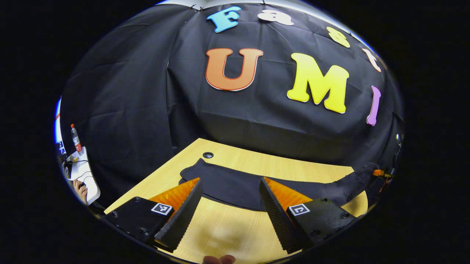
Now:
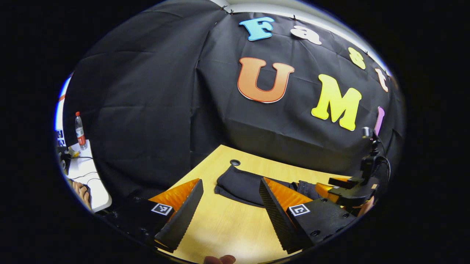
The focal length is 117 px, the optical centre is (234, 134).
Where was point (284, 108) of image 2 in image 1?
[255, 94]
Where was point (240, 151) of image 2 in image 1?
[218, 143]
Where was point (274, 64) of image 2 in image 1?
[241, 50]
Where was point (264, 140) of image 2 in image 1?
[239, 130]
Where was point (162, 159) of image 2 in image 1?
[149, 157]
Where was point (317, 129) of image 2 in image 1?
[297, 113]
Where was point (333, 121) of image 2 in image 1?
[316, 103]
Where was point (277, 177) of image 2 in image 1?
[254, 170]
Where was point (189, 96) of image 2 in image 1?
[163, 95]
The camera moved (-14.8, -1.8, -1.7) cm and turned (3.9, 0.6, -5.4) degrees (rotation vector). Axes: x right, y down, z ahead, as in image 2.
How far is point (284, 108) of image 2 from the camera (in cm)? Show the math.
Same point in image 1: (255, 94)
Lens distortion: too large to triangulate
Depth by eye ≈ 56.8 cm
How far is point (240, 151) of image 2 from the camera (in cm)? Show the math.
Same point in image 1: (218, 143)
Lens distortion: small
With the camera's turn undone = (218, 143) rotated by (-3.9, -0.6, 5.4) degrees = (215, 149)
Parallax in x = 215 − 240 = -25 px
Pixels from centre = 215 − 234 = -19 px
Depth = (focal length × move right − pixels from centre × move ahead) ÷ parallax = (117 × (-14.8) − (-19) × (-1.7)) ÷ (-25) = (-1731.6 − 32.3) ÷ (-25) = -1763.9 ÷ (-25) = 70.6 cm
